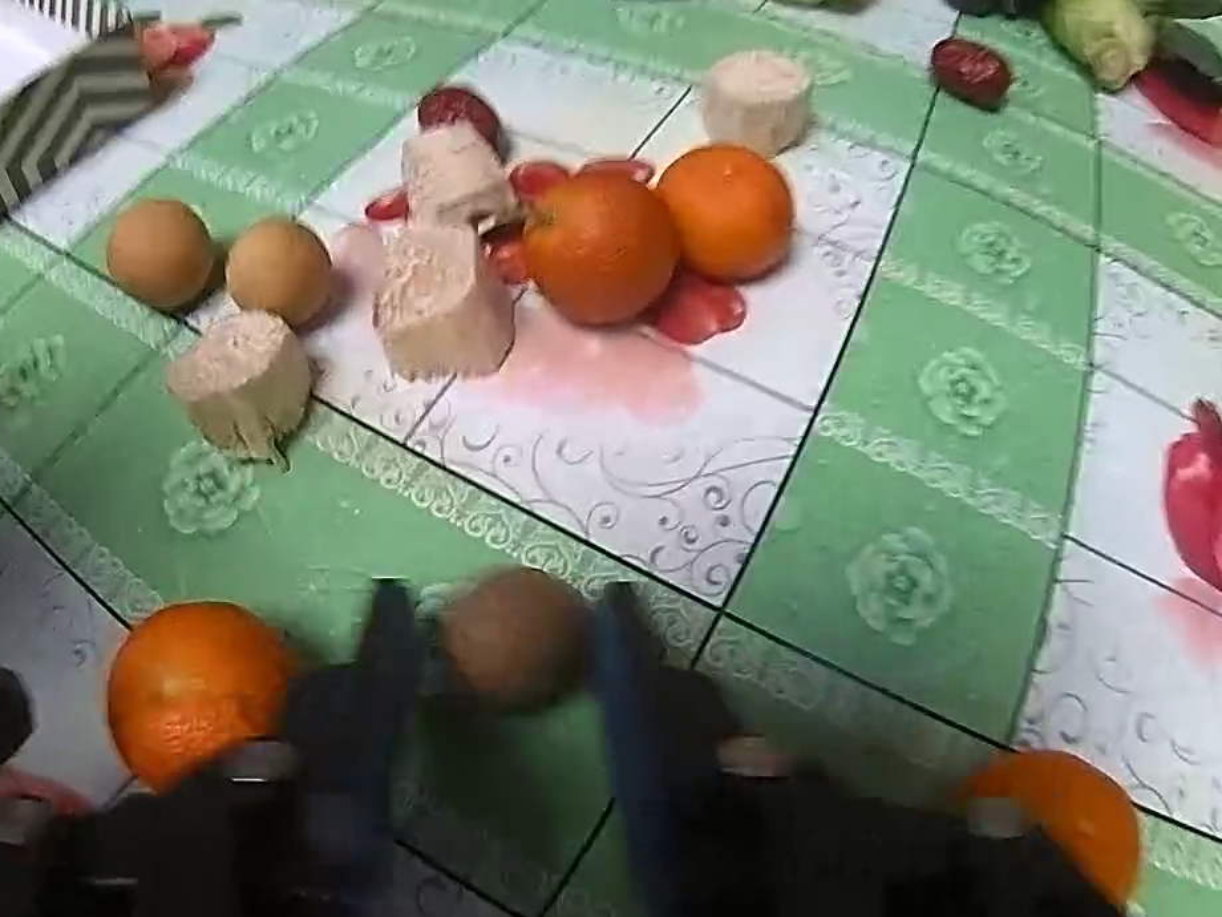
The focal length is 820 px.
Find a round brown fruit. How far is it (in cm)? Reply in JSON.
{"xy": [512, 633], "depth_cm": 10.9}
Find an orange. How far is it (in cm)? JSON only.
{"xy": [201, 675], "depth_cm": 10.4}
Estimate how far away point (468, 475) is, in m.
0.151
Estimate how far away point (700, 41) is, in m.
0.239
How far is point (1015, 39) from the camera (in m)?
0.244
